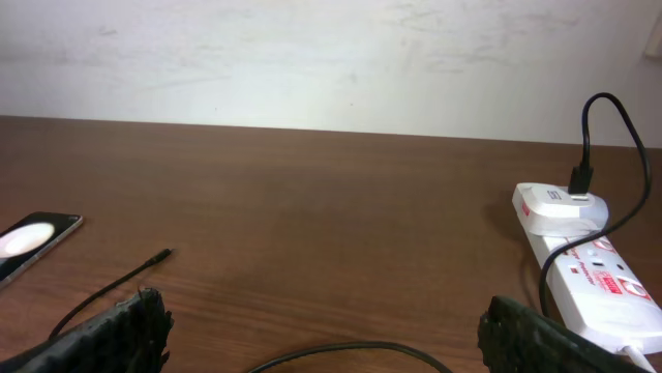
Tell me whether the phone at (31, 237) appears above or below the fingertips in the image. above
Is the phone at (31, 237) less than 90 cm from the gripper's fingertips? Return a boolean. true
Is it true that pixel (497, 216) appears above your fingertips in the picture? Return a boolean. true
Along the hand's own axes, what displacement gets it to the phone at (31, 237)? 33.7 cm left, then 13.9 cm down, then 24.3 cm forward
